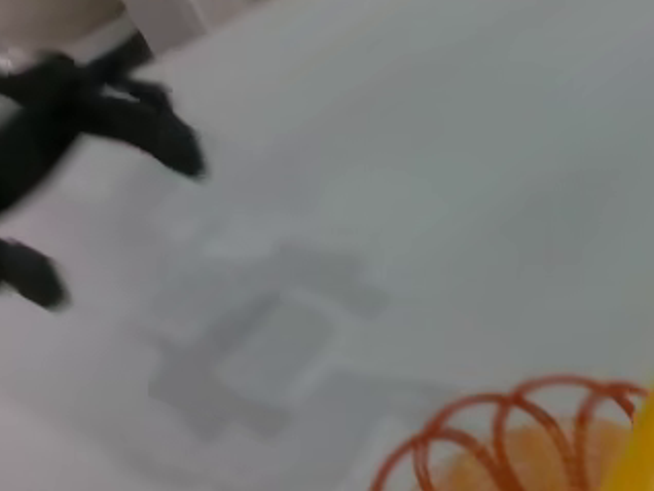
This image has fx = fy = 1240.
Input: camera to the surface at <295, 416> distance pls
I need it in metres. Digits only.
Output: 0.50
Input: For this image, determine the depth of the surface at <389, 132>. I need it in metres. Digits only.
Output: 0.63
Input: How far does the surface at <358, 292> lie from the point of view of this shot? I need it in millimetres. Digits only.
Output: 544
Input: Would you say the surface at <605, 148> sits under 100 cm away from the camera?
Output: Yep.
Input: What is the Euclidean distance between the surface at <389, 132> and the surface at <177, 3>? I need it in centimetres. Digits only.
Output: 134
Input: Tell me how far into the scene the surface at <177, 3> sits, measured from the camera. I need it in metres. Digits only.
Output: 1.91
